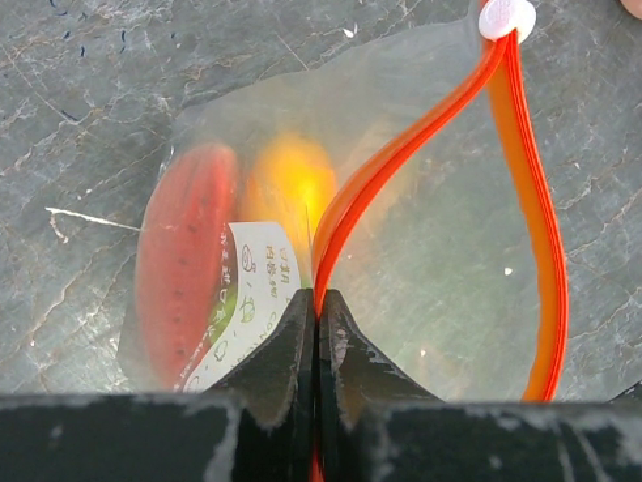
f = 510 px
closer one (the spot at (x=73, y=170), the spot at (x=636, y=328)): the spot at (x=73, y=170)
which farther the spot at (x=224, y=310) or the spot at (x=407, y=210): the spot at (x=407, y=210)
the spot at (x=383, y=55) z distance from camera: 37.8 cm
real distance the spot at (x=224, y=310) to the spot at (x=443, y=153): 20.3 cm
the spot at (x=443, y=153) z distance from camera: 39.3 cm
